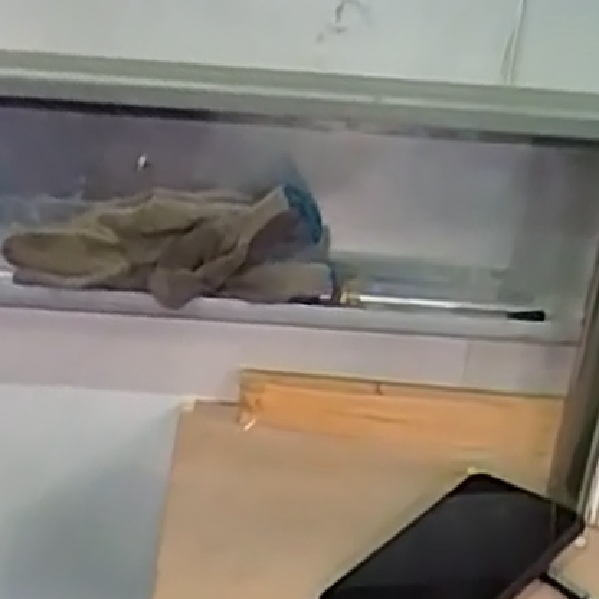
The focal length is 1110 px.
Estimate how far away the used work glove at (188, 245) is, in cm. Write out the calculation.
Opposite edges: (2, 252), (330, 241)
True size ≈ 21.3 cm
Size in the image = √((330 - 2)² + (252 - 241)²) = 328 px
Depth = focal length × true size / size in the image = 1110 × 21.3 / 328 = 72.1 cm
